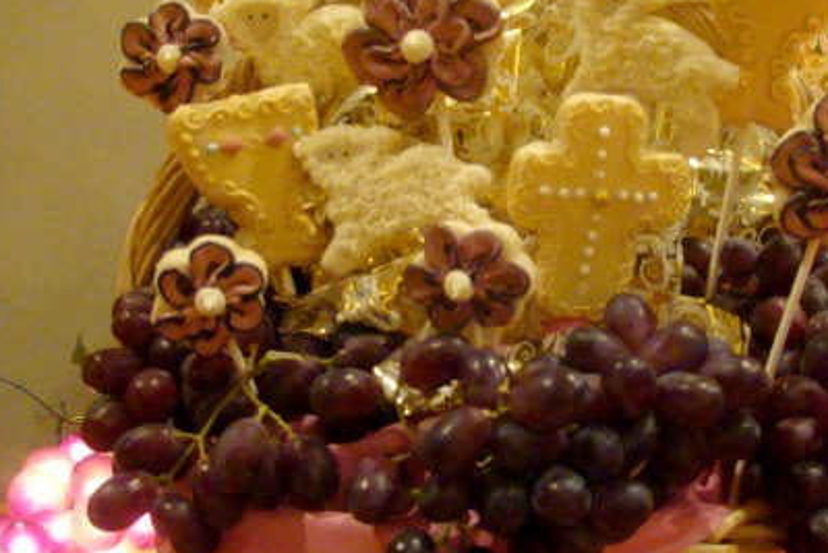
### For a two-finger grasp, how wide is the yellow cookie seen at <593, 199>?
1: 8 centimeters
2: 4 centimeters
1

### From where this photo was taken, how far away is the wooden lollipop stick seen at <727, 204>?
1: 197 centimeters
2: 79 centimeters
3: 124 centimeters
2

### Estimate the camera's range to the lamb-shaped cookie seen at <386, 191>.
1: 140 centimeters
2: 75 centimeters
2

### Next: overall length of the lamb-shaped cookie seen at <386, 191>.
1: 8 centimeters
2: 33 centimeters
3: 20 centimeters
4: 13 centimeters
1

